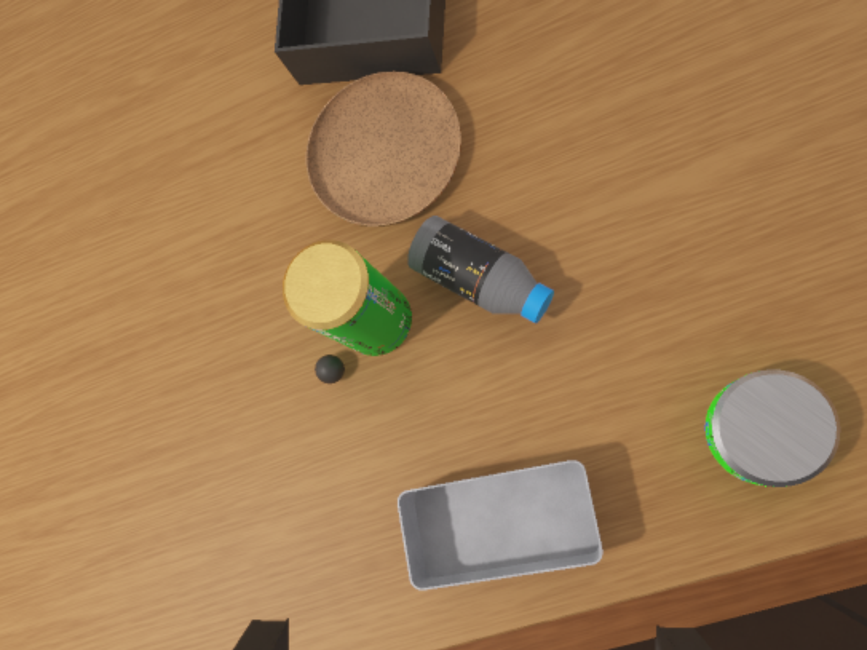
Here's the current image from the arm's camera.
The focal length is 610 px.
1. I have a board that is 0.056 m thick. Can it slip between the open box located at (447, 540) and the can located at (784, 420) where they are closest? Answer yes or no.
yes
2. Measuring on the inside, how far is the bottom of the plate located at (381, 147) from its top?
around 0.012 m
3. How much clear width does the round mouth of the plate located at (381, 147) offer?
around 0.145 m
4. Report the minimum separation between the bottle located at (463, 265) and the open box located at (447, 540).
around 0.113 m
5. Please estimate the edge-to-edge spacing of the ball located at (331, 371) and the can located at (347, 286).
around 0.014 m
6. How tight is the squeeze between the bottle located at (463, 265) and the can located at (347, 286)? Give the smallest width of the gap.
around 0.020 m
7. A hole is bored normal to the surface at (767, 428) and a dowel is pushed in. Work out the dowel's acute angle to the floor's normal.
around 0 deg
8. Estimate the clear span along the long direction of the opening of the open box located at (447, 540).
around 0.145 m
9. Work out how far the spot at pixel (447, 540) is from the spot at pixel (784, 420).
around 0.274 m
